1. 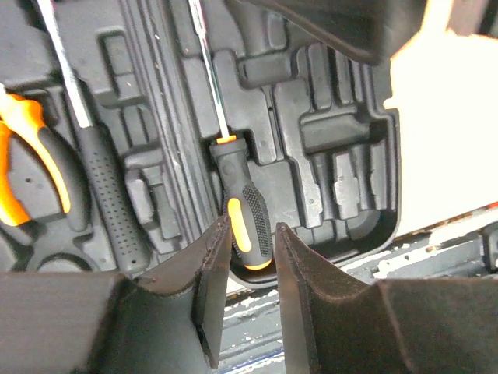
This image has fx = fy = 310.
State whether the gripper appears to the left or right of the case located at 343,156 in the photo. left
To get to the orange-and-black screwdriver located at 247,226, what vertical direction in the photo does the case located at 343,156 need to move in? down
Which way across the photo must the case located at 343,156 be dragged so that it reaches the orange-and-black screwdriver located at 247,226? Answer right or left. left
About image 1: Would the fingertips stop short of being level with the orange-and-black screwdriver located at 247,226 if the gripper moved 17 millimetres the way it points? yep
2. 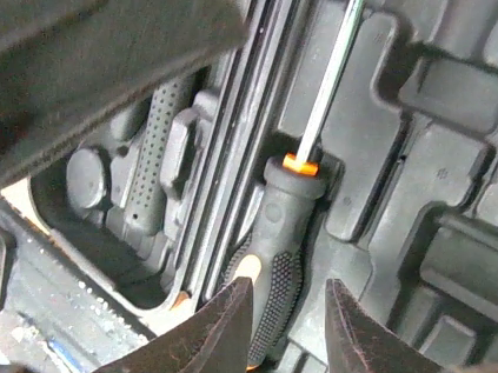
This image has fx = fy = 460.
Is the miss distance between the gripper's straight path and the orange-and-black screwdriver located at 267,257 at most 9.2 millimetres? nope
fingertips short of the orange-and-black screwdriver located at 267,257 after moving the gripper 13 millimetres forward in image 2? yep
